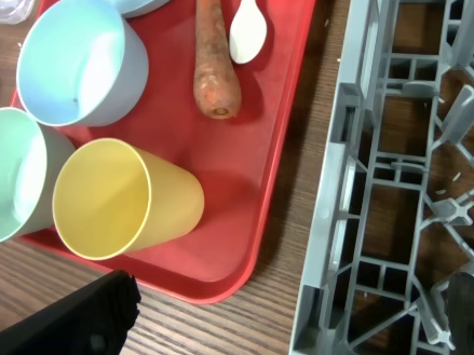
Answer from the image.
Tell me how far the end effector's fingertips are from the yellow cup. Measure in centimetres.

about 21.8 centimetres

